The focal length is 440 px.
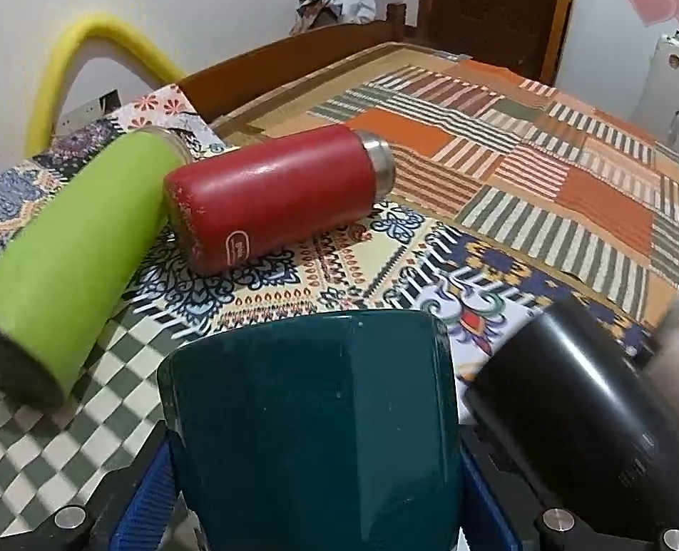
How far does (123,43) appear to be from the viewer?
1.06m

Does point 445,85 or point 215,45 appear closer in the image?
point 445,85

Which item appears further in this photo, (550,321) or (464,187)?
(464,187)

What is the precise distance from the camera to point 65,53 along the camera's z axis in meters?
0.90

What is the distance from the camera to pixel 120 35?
103.3 centimetres

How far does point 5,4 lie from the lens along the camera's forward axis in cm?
70.1

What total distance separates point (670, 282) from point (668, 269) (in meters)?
0.04

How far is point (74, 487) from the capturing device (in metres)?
0.14

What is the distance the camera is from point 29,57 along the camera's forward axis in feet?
2.76

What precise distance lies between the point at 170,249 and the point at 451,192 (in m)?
0.48

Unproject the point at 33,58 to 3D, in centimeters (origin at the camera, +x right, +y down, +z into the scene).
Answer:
(-78.6, -60.5, 85.5)

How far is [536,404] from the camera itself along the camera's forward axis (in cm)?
12.9

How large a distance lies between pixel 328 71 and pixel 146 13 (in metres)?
0.66

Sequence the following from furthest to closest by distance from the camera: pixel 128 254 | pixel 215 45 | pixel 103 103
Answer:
pixel 215 45, pixel 103 103, pixel 128 254

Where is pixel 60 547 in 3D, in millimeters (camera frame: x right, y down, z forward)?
(-49, 47, 55)

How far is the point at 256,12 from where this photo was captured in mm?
1495

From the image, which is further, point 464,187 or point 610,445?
point 464,187

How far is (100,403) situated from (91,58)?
1.23 metres

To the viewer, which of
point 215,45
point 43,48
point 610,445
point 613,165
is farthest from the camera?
point 215,45

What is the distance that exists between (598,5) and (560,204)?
4.910 feet

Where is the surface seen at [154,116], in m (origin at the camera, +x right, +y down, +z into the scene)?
(-0.280, -0.253, 0.611)

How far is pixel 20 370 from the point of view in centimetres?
14.3

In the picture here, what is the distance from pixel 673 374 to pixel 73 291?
0.808ft
